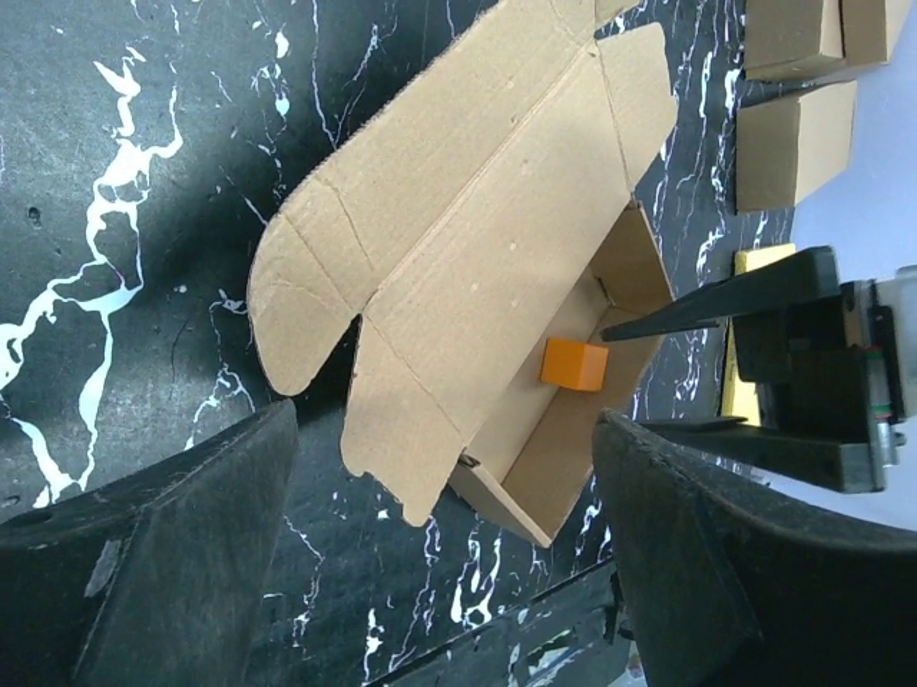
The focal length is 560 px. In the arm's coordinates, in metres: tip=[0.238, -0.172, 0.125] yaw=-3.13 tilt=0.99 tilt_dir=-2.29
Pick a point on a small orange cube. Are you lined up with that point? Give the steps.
Small orange cube: pixel (575, 365)
Spot straight below the gripper: (249, 355)
Error right in the image ≈ 0.194 m
Error up in the image ≈ -0.030 m
Image right, in the arm's axes = (cos(yaw), sin(yaw)) = (cos(-3.13), sin(-3.13)) = (-1.000, -0.012)
Image up, in the arm's axes = (-sin(yaw), cos(yaw)) = (0.012, -1.000)
Move = error right · image right + error up · image up = 0.194 · (-1.000, -0.012) + (-0.030) · (0.012, -1.000) = (-0.194, 0.028) m
Goal = tip + move = (0.238, -0.172) + (-0.194, 0.028) = (0.044, -0.144) m
Distance to move = √((-0.194)² + 0.028²) = 0.196 m
Lined up (within 0.02 m)? 0.196 ≥ 0.02, so no
